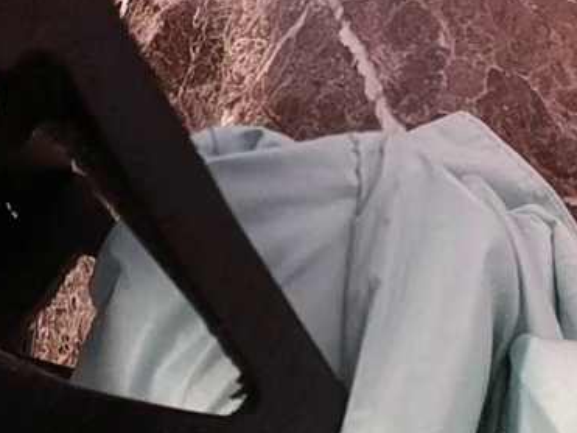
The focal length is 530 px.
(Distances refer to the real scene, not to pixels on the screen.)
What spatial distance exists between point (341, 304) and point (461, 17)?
0.102m

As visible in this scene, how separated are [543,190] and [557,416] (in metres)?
0.051

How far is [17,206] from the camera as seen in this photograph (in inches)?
4.89

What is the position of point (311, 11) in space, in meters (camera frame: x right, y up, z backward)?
(0.010, 0.077, -0.192)

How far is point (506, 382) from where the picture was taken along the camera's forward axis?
8.1 cm

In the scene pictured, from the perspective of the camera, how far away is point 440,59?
146 mm

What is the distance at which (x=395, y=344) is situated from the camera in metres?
0.078

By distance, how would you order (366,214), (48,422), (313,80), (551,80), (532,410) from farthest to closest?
1. (313,80)
2. (551,80)
3. (366,214)
4. (532,410)
5. (48,422)

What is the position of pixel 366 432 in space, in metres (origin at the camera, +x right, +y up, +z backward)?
(0.011, -0.030, -0.071)

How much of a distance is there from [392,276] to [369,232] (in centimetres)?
1.0

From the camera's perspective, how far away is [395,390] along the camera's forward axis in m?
0.074

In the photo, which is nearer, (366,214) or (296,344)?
(296,344)

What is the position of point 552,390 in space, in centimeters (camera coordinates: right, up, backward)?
(4.2, -2.6, -7.4)

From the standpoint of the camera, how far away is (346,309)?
88 millimetres

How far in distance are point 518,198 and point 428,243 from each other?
0.114ft

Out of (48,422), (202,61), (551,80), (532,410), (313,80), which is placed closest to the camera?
(48,422)

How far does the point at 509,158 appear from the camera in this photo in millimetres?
113

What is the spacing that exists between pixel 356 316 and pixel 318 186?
0.027 metres

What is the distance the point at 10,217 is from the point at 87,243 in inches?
0.88

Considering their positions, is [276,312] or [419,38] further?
[419,38]

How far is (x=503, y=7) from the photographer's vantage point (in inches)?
5.39

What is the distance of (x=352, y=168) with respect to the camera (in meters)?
0.100

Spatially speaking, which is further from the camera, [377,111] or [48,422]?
[377,111]
